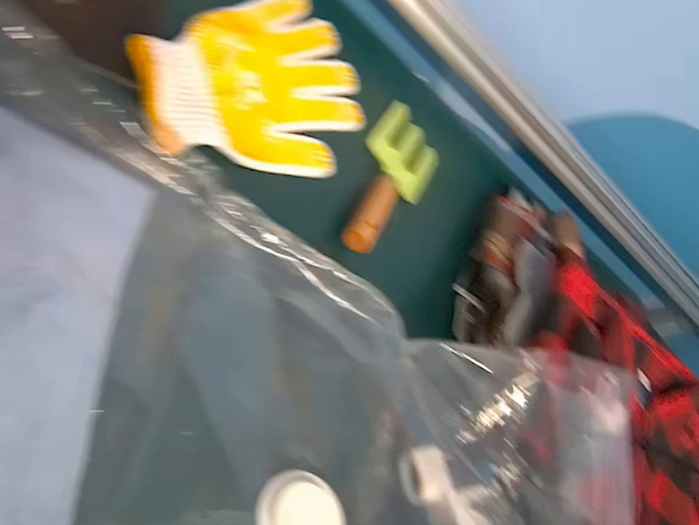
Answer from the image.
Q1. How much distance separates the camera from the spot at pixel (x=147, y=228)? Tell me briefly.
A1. I'd say 35.9 cm.

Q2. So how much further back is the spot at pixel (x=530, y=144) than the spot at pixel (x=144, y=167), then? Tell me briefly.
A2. The gap is 25.2 cm.

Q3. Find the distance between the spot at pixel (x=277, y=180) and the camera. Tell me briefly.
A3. 44.3 cm, roughly.

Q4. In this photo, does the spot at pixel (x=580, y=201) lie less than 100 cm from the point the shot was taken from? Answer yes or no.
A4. yes

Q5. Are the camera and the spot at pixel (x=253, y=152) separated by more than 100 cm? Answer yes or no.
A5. no

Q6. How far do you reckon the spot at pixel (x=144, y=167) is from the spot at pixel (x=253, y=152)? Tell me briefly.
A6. About 8.5 cm, straight-line.

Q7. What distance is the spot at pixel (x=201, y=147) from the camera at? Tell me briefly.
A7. 39.9 cm, roughly.

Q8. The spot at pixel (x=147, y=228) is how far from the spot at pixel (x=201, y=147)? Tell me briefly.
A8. It's about 7.1 cm.

